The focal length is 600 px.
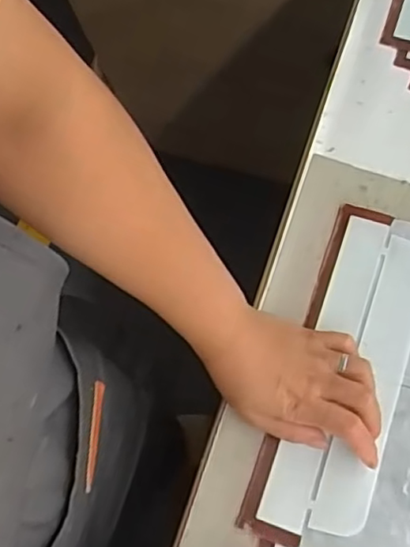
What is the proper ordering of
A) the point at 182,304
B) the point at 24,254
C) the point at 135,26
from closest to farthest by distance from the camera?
the point at 24,254
the point at 182,304
the point at 135,26

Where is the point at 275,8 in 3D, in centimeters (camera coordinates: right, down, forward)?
(9.0, -34.0, 75.1)

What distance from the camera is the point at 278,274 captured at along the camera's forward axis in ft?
1.533

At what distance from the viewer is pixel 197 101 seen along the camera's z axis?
98.1 centimetres

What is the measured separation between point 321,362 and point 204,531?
0.141 metres

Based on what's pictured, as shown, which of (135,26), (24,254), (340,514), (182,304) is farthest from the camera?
(135,26)

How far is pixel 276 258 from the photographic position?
1.555ft

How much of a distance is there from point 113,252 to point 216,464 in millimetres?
183

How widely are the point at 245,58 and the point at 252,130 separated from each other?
0.521 feet

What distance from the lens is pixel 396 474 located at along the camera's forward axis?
0.416 meters

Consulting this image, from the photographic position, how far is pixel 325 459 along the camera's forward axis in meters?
0.424

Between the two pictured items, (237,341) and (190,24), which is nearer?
(237,341)

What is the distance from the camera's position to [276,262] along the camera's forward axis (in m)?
0.471

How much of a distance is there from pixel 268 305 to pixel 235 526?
0.157 meters

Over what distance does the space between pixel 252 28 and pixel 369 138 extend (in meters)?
0.389

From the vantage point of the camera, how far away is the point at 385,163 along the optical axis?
482 mm

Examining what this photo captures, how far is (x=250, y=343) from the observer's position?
1.325 ft

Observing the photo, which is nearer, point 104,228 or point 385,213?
point 104,228

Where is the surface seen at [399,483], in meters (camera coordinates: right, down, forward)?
(0.133, 0.143, 0.414)

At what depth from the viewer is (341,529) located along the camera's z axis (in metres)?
0.408

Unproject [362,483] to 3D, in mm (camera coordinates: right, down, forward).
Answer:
(107, 141, 409)

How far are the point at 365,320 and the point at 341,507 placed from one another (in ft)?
0.427

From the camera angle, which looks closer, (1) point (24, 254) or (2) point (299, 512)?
(1) point (24, 254)
